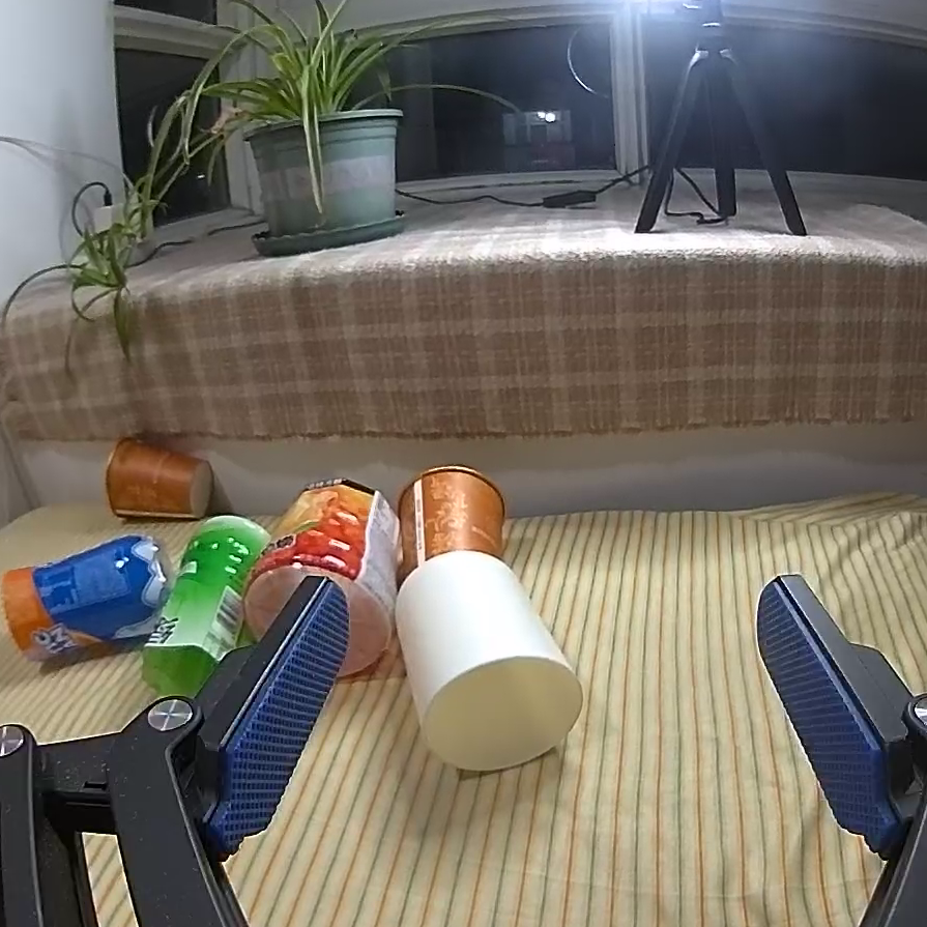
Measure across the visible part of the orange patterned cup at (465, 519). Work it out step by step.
Actual size ≈ 6.5 cm
Opposite edges: (400, 522), (506, 518)
Size in the image = √((506 − 400)² + (522 − 518)²) = 106 px
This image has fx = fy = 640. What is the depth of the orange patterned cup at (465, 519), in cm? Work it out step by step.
Depth = focal length × actual size ÷ size in the image = 640 × 6.5 ÷ 106 = 39.2 cm
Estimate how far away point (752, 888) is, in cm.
19.3
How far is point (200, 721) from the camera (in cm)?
7.1
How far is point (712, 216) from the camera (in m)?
0.538
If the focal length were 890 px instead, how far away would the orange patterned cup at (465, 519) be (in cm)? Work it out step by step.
Depth = focal length × actual size ÷ size in the image = 890 × 6.5 ÷ 106 = 54.6 cm
